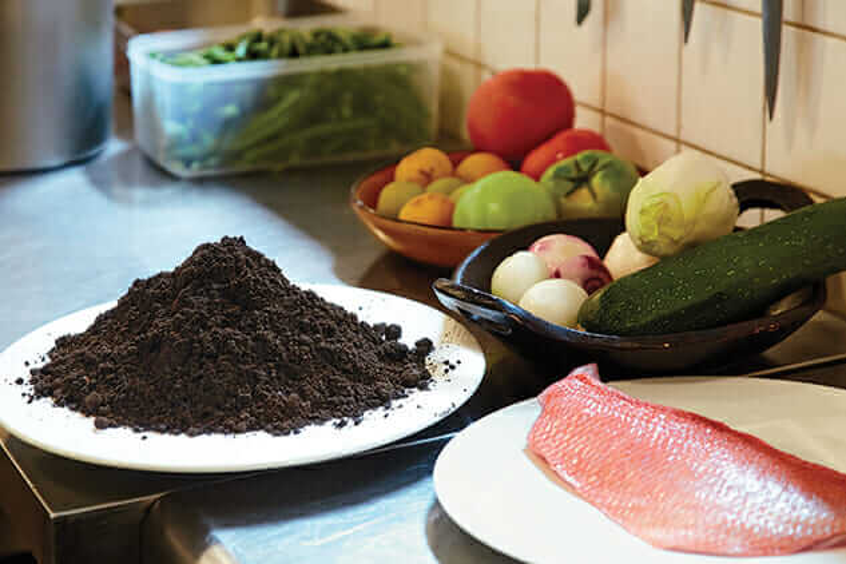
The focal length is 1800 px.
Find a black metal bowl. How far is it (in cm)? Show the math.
Position in the image: (615, 346)
Opposite edges: (444, 304), (823, 301)
Size in pixels = sqrt((823 - 444)^2 + (304 - 301)^2) = 379 px
Actual size ≈ 23.5 cm
Depth = focal length * actual size / size in pixels = 1800 * 23.5 / 379 = 111.6 cm
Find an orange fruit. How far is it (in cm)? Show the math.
Position in the image: (424, 166)
Opposite edges: (394, 171), (451, 161)
Size in pixels = sqrt((451 - 394)^2 + (171 - 161)^2) = 58 px
Actual size ≈ 4.6 cm
Depth = focal length * actual size / size in pixels = 1800 * 4.6 / 58 = 142.8 cm
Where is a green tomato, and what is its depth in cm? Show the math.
Position in the image: (504, 203)
Opposite edges: (455, 210), (551, 198)
Size in pixels = sqrt((551 - 455)^2 + (210 - 198)^2) = 97 px
Actual size ≈ 7.1 cm
Depth = focal length * actual size / size in pixels = 1800 * 7.1 / 97 = 131.8 cm
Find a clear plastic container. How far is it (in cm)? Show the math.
Position in the image: (281, 102)
Opposite edges: (134, 110), (436, 96)
Size in pixels = sqrt((436 - 134)^2 + (110 - 96)^2) = 302 px
Actual size ≈ 27.9 cm
Depth = focal length * actual size / size in pixels = 1800 * 27.9 / 302 = 166.3 cm
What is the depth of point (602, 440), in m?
1.027
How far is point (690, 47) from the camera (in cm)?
137.3
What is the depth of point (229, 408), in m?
1.079
